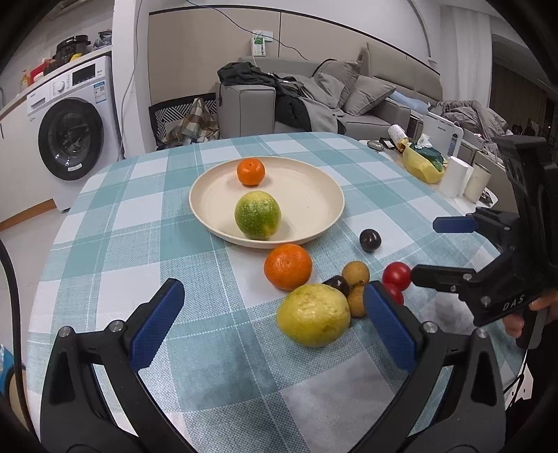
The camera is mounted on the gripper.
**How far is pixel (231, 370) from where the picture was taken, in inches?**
It's about 5 in away.

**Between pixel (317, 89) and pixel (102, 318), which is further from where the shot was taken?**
That's pixel (317, 89).

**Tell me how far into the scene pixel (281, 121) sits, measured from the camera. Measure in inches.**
40 in or so.

